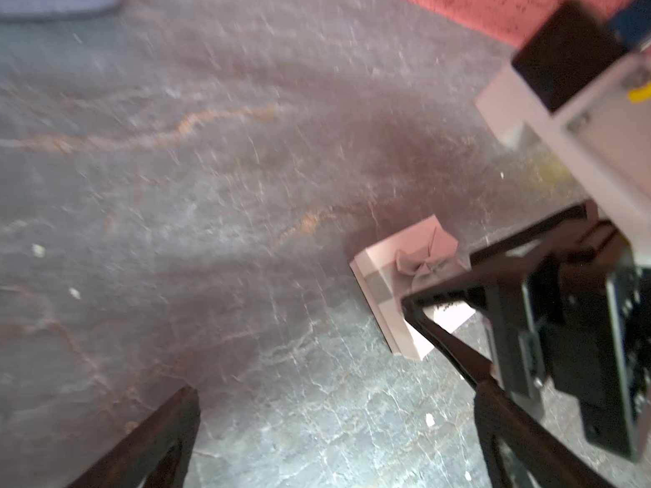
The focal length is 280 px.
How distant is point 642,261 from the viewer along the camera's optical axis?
0.321ft

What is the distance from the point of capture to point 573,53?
0.098m

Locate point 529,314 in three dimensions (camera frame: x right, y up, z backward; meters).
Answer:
(0.071, -0.023, -0.095)

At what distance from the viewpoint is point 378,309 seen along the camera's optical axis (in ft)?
0.676

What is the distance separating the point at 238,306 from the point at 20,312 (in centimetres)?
10.2

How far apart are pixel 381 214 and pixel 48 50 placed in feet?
0.858

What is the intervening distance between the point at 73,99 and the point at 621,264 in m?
0.298

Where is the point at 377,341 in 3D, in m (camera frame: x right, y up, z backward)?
(0.039, -0.068, -0.207)

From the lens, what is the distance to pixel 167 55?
22.7cm

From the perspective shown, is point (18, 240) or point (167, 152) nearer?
point (18, 240)

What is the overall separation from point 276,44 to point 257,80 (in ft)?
0.177

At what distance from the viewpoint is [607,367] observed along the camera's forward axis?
87 mm

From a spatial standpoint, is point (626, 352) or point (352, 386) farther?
point (352, 386)

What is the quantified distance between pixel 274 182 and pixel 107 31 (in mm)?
161

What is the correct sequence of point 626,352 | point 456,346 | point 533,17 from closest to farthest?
point 626,352, point 456,346, point 533,17

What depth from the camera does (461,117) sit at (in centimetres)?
35.3

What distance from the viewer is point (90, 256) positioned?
0.164 m

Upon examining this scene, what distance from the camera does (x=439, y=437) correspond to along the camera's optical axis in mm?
198

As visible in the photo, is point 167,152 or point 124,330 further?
point 167,152

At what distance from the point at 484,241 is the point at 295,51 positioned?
0.267m

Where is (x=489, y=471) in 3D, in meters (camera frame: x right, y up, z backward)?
(0.051, -0.066, -0.086)

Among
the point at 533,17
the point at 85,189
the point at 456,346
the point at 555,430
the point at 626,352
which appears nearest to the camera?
the point at 626,352

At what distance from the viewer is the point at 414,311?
0.163m
